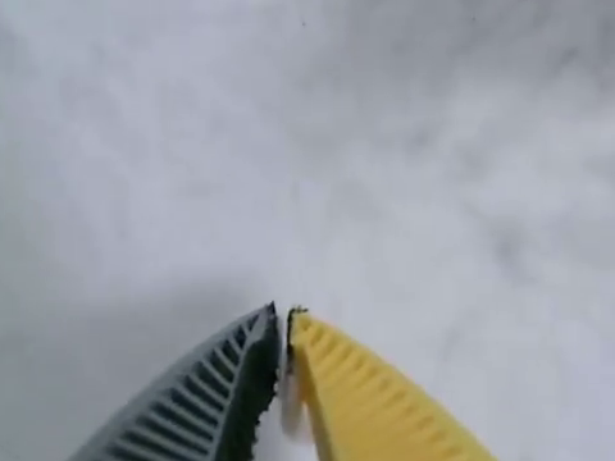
Input: What is the distance between the camera and the surface at (470, 30)? In inches, please. Reply in plain English.
Output: 6.2 inches, roughly.
Input: How far away from the viewer does the surface at (206, 21) sit? In inches, please. Reply in plain English.
Output: The surface at (206, 21) sits about 6.5 inches away.
Input: From where this photo was taken, how far away is the surface at (26, 324)? In inches, please. Reply in plain English.
Output: The surface at (26, 324) sits about 6.0 inches away.
